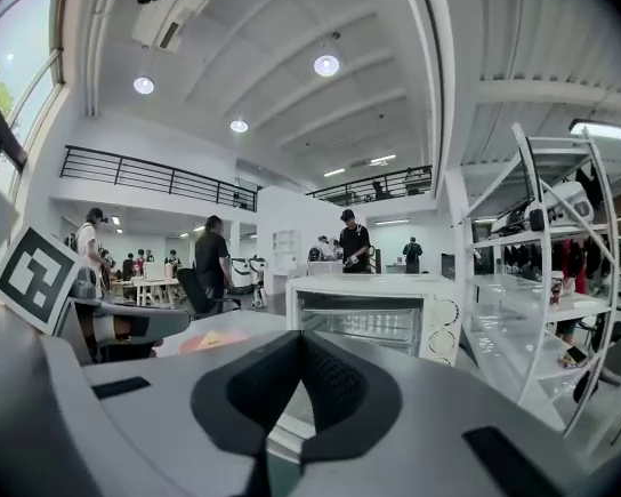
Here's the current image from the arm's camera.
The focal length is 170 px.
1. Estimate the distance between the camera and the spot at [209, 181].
4.65 metres
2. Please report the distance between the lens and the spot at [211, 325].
0.75 metres
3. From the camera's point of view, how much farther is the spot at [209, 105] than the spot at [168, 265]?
1.80 metres
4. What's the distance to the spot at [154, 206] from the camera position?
3.47 metres
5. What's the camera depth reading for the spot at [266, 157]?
5.73 metres
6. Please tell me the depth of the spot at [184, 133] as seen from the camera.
3.96 metres
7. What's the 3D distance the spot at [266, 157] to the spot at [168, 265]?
5.18 metres
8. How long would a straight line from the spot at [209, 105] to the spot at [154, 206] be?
3.42 metres
